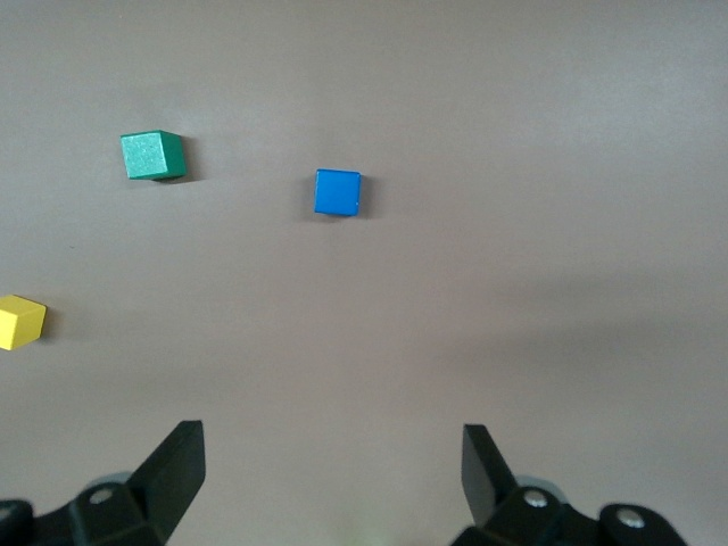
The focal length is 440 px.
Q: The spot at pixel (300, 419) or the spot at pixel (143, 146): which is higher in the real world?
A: spot at pixel (143, 146)
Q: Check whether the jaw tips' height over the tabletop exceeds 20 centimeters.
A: Yes
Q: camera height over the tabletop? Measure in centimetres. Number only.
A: 55.8
